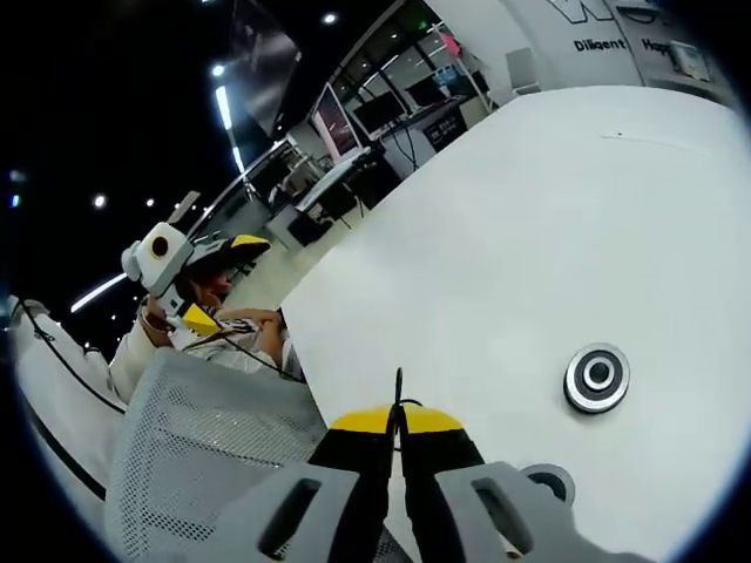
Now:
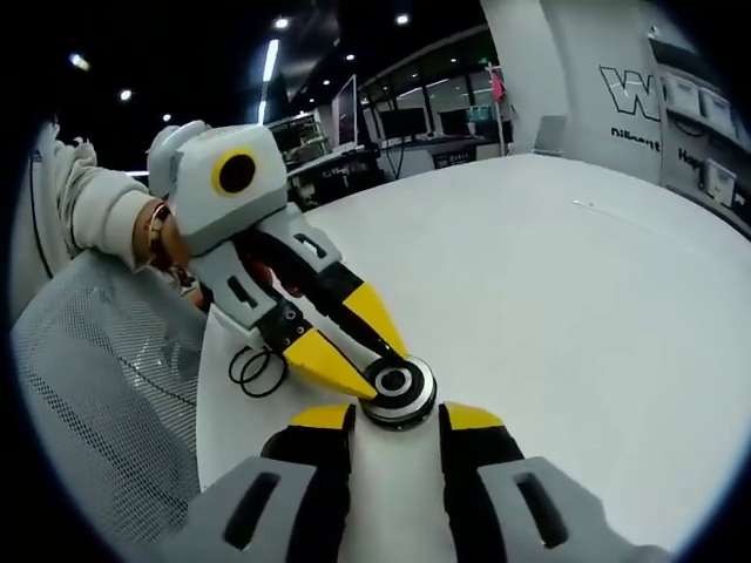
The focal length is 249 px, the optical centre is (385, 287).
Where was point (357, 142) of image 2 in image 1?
[361, 145]
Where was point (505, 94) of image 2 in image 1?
[461, 47]
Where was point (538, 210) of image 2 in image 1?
[581, 156]
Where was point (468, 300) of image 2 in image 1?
[592, 277]
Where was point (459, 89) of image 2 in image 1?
[412, 60]
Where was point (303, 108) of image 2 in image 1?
[276, 137]
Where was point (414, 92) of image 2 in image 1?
[373, 79]
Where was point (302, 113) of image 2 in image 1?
[276, 143]
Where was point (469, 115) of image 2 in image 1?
[438, 80]
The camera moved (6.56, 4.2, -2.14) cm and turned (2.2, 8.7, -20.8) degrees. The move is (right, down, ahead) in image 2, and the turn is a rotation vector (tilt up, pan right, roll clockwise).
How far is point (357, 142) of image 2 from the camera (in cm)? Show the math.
Match in image 1: (361, 145)
Lens distortion: too large to triangulate
Estimated depth ≈ 64.3 cm
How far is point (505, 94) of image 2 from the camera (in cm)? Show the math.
Match in image 1: (461, 47)
Lens distortion: too large to triangulate
Estimated depth ≈ 167.6 cm
